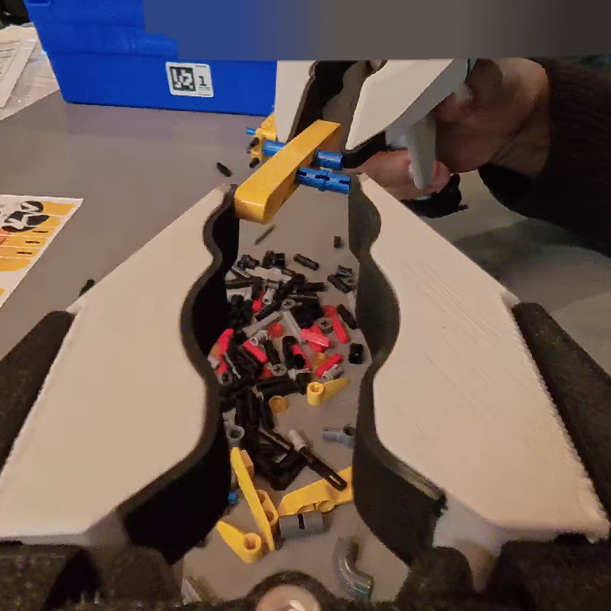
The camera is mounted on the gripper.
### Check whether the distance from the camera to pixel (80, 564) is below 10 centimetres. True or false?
true

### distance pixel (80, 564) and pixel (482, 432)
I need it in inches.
around 1.9 inches

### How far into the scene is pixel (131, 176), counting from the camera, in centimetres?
around 42.9 centimetres

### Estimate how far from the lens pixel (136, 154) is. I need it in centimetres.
around 45.7 centimetres

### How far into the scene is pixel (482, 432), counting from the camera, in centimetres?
around 7.6 centimetres

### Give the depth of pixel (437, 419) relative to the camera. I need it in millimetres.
around 78 millimetres

